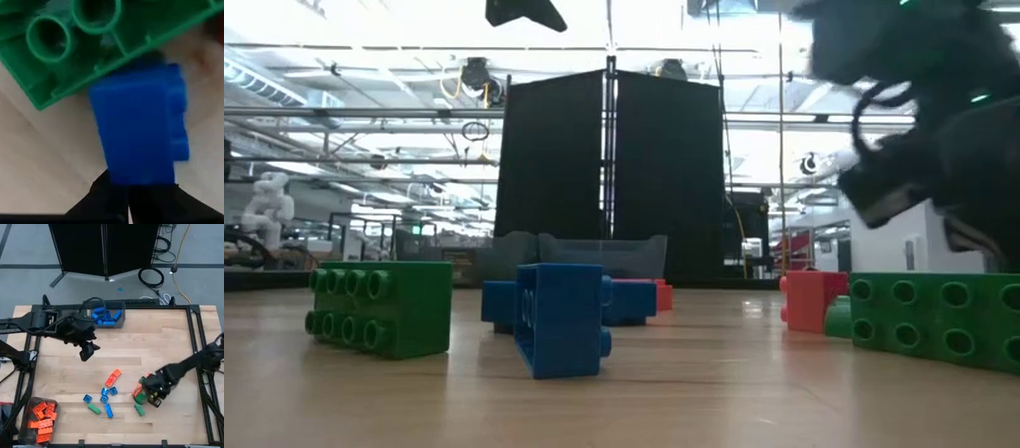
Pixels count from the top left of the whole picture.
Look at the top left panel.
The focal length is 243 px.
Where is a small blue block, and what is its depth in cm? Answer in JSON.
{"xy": [142, 124], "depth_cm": 7.2}
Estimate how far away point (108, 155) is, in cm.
7.7
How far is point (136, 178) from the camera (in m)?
0.08
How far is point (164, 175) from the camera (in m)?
0.08
